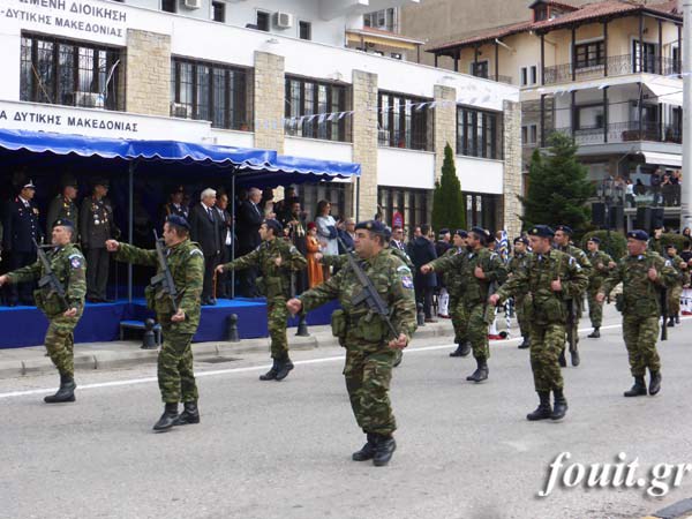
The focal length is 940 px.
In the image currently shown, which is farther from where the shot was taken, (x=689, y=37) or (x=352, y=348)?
(x=689, y=37)

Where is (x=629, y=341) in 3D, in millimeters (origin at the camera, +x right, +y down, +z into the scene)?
(3129, 911, 10344)

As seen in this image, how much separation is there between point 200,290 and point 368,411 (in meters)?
2.28

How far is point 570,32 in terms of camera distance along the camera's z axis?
50625 millimetres

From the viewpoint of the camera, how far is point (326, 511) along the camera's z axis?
5.74 m

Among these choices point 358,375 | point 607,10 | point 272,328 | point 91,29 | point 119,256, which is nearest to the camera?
point 358,375

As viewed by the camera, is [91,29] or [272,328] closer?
[272,328]

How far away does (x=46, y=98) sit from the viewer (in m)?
25.0

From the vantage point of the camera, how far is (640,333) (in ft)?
33.6

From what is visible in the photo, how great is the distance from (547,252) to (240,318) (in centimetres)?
708

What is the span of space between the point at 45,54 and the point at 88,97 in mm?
1536

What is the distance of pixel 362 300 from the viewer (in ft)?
23.1

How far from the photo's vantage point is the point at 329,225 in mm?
17969

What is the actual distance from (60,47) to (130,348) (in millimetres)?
14139

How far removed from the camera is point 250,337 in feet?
50.3

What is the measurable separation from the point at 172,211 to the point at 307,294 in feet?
29.9

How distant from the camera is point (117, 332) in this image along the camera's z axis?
48.0 feet

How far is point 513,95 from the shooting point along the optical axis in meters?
38.2

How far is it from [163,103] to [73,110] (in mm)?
3773

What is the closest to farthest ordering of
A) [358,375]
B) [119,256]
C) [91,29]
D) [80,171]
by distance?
[358,375]
[119,256]
[80,171]
[91,29]

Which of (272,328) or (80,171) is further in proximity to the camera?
(80,171)

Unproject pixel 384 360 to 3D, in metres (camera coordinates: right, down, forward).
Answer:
(0.29, 0.76, 7.05)

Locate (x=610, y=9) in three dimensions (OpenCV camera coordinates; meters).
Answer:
(13.55, -12.78, 47.91)
